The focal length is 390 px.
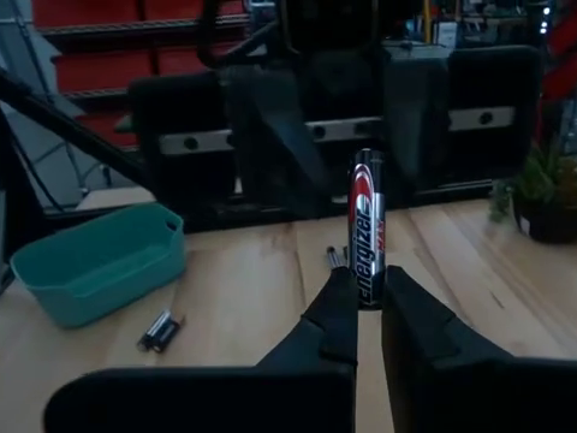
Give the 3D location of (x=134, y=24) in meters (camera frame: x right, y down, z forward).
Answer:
(-0.803, -1.003, 2.116)

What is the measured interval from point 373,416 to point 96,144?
414 millimetres

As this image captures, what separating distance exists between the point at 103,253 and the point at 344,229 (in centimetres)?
29.2

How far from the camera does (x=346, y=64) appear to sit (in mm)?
188

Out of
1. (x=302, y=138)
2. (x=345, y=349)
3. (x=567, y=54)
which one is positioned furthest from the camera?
(x=567, y=54)

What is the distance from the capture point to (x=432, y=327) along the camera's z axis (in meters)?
0.068

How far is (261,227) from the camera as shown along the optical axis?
1.746 ft

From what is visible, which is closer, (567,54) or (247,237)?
(247,237)

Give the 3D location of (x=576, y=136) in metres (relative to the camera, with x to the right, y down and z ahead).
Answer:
(2.187, -0.609, 2.779)

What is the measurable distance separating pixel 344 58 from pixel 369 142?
43 millimetres

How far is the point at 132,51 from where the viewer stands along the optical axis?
2200 mm

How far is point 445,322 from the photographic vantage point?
7.0 centimetres

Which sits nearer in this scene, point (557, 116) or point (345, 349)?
point (345, 349)

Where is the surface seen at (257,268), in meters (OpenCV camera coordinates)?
(-0.034, 0.060, 0.451)

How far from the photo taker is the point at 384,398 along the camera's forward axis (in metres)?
0.287

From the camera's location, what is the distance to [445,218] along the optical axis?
50.8 cm

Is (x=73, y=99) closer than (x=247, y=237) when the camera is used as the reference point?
No

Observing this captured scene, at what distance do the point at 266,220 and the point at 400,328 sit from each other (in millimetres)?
467

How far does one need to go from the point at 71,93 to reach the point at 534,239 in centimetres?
245.3

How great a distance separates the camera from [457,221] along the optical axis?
19.52 inches

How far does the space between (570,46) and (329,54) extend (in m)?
3.264

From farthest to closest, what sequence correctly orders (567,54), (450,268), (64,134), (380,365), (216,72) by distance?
(567,54)
(64,134)
(450,268)
(380,365)
(216,72)

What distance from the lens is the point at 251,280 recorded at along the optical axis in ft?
1.417
